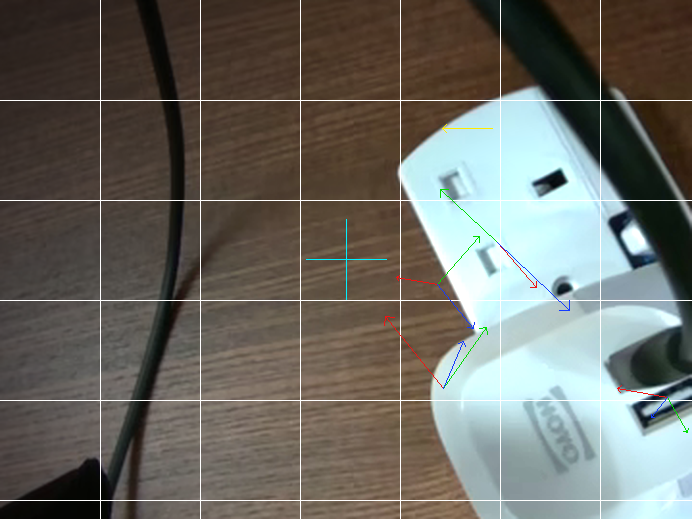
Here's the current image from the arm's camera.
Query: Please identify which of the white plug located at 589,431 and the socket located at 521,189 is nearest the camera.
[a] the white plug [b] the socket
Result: a
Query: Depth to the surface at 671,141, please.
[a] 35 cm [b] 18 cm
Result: b
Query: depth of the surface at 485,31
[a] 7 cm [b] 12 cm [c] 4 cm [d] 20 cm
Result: d
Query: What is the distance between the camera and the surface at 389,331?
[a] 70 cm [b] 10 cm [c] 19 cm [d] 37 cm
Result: c
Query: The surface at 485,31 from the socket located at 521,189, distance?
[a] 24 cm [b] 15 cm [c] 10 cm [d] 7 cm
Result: d
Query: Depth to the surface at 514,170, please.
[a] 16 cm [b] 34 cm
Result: a
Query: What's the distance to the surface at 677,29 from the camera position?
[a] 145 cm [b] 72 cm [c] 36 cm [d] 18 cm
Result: d
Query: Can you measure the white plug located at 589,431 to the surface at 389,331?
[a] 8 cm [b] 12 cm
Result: a
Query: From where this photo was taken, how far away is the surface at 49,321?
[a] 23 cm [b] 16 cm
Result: a
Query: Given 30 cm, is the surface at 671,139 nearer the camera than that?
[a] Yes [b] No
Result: a
